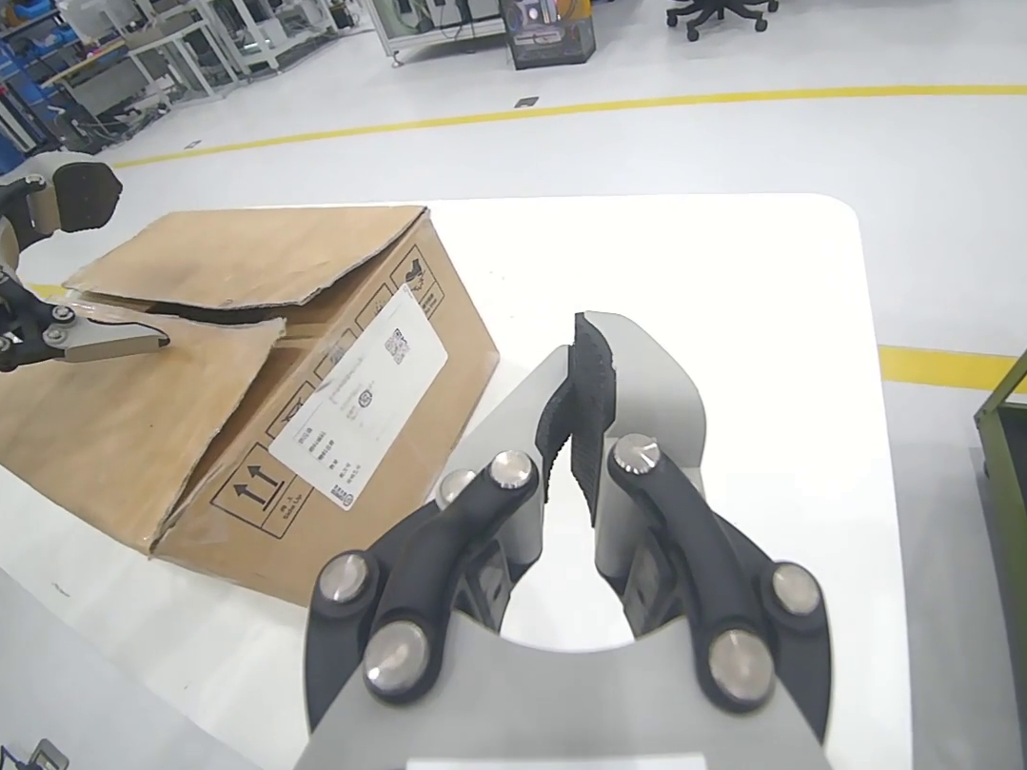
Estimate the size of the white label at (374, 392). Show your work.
Real size ≈ 12.3 cm
Opposite edges: (307, 481), (429, 321)
Size in pixels = √((429 − 307)² + (481 − 321)²) = 201 px
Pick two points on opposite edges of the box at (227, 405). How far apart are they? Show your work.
Real size ≈ 23.6 cm
Opposite edges: (137, 549), (352, 207)
Size in pixels = √((352 − 137)² + (549 − 207)²) = 404 px
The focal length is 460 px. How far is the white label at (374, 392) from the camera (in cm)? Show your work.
Depth = focal length × real size / size in pixels = 460 × 12.3 / 201 = 28.1 cm
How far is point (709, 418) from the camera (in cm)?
34.6
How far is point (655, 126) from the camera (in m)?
1.91
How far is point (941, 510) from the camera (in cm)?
79.8
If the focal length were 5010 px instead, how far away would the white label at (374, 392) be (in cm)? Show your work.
Depth = focal length × real size / size in pixels = 5010 × 12.3 / 201 = 306.6 cm
